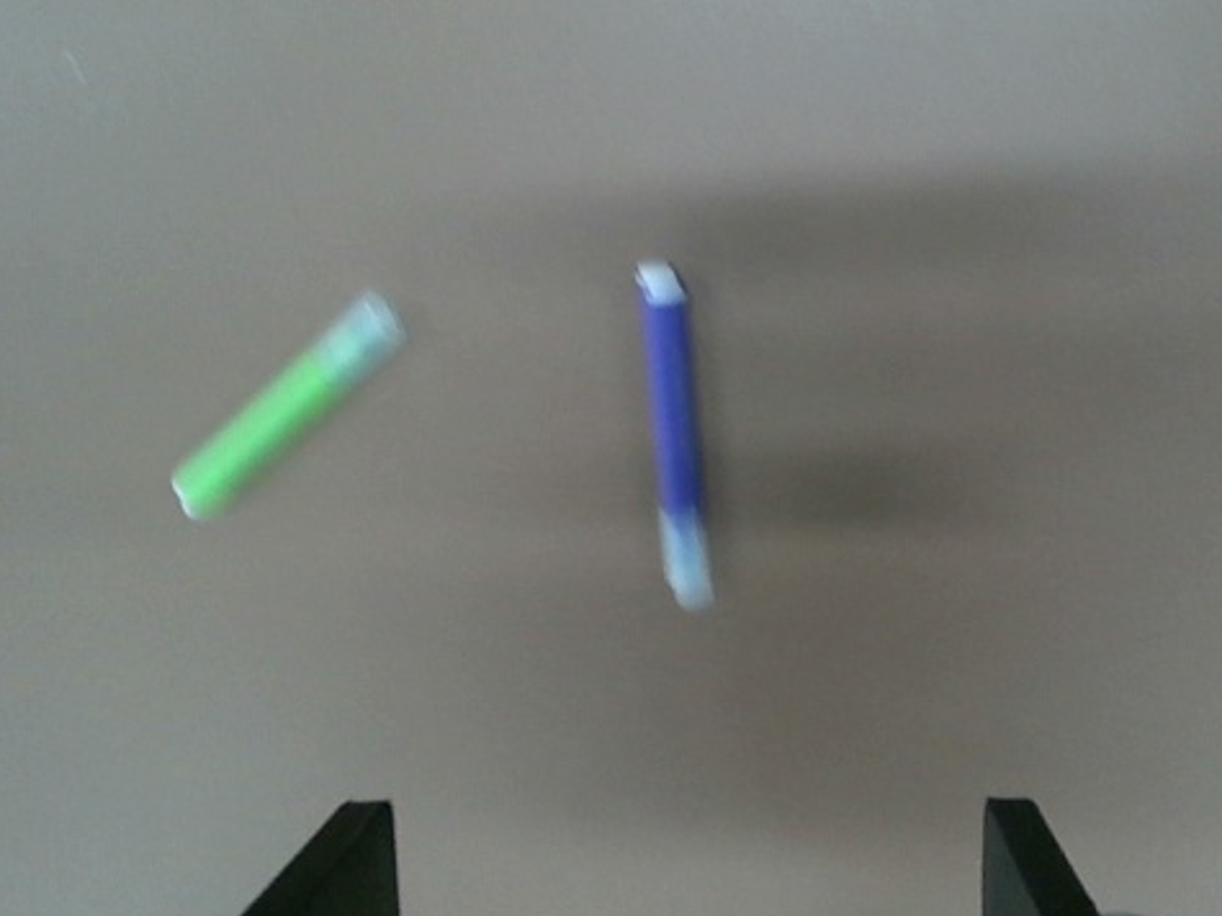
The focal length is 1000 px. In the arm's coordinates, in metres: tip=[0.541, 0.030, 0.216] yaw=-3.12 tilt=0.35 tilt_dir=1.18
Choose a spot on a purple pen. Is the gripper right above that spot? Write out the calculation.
Purple pen: at (672, 428)
Going straight down, the gripper lands at: (811, 377)
Error right in the picture ≈ -0.051 m
Error up in the picture ≈ -0.019 m
Picture right, in the arm's axes = (cos(yaw), sin(yaw)) = (cos(-3.12), sin(-3.12)) = (-1.000, -0.022)
Picture up, in the arm's axes = (-sin(yaw), cos(yaw)) = (0.022, -1.000)
Move = error right * picture right + error up * picture up = -0.051 * (-1.000, -0.022) + (-0.019) * (0.022, -1.000) = (0.051, 0.020) m
Goal = tip + move = (0.541, 0.030) + (0.051, 0.020) = (0.592, 0.050) m
Length of the move = sqrt(0.051^2 + 0.020^2) = 0.055 m
Lined up (within 0.02 m)? 0.055 >= 0.02, so no
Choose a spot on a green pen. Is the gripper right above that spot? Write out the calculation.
Green pen: at (286, 407)
Going straight down, the gripper lands at: (811, 377)
Error right in the picture ≈ -0.210 m
Error up in the picture ≈ -0.017 m
Picture right, in the arm's axes = (cos(yaw), sin(yaw)) = (cos(-3.12), sin(-3.12)) = (-1.000, -0.022)
Picture up, in the arm's axes = (-sin(yaw), cos(yaw)) = (0.022, -1.000)
Move = error right * picture right + error up * picture up = -0.210 * (-1.000, -0.022) + (-0.017) * (0.022, -1.000) = (0.210, 0.022) m
Goal = tip + move = (0.541, 0.030) + (0.210, 0.022) = (0.751, 0.052) m
Length of the move = sqrt(0.210^2 + 0.022^2) = 0.211 m
Lined up (within 0.02 m)? 0.211 >= 0.02, so no
